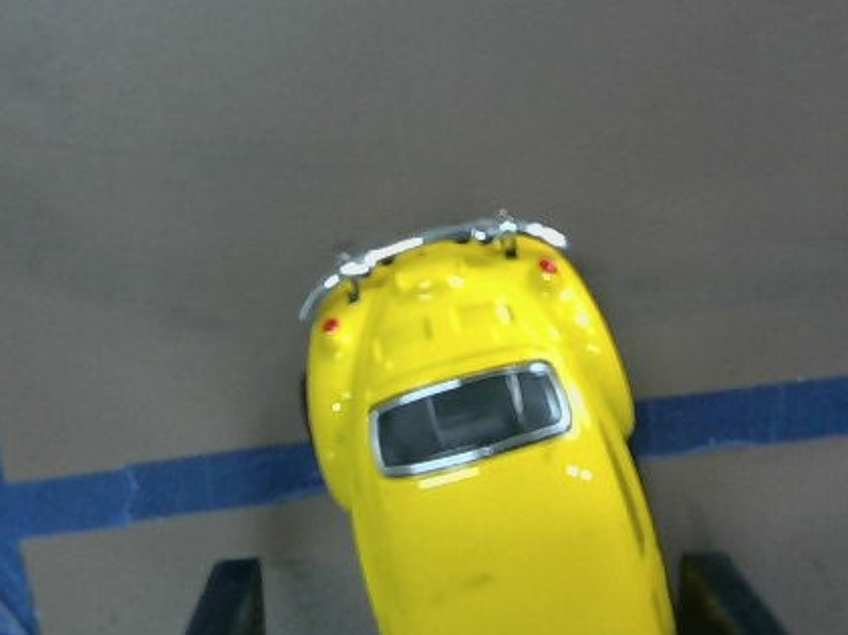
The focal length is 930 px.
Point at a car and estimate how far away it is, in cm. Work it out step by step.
Position in the image: (468, 400)
Edges: (352, 532), (635, 469)
Apparent size = √((635 - 352)² + (532 - 469)²) = 290 px
Physical size ≈ 4.1 cm
Depth = focal length × physical size / apparent size = 930 × 4.1 / 290 = 13.1 cm
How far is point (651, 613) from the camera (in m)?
0.125
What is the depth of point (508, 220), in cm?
15.1
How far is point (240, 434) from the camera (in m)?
0.157
